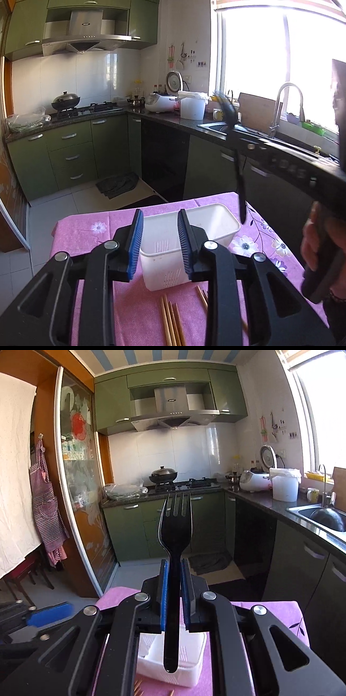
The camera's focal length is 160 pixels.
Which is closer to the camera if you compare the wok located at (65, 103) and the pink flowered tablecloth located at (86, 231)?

the pink flowered tablecloth

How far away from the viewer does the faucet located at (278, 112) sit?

90.5 cm

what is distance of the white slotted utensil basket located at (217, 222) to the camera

25.2 cm

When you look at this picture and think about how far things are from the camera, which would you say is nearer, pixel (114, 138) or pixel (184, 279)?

pixel (184, 279)

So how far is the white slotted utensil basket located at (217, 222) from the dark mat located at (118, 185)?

162.0 cm

